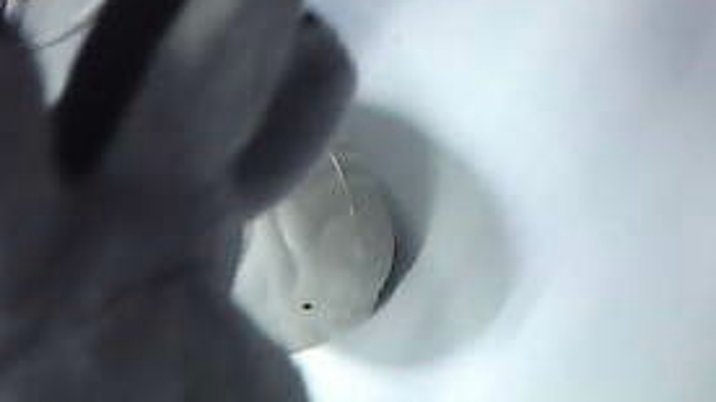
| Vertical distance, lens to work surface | 0.231 m |
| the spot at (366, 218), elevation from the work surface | 0.024 m |
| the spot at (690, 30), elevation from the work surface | 0.000 m |
